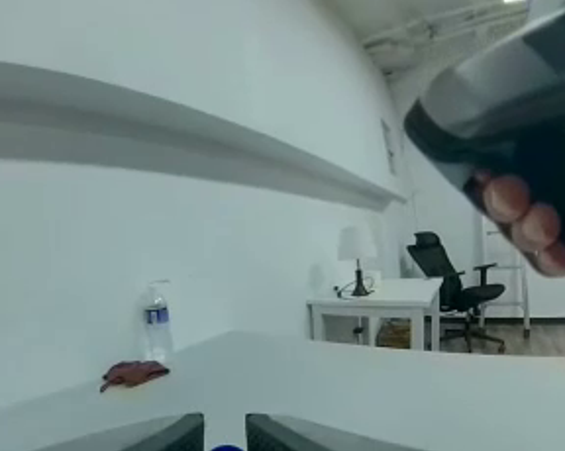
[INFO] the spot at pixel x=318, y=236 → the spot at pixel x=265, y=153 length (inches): 20.1
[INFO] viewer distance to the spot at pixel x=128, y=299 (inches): 23.8
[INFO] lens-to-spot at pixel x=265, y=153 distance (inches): 42.7
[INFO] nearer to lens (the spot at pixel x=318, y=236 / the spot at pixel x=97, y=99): spot at pixel x=97, y=99
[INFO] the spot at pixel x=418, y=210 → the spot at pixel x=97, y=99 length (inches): 111.5
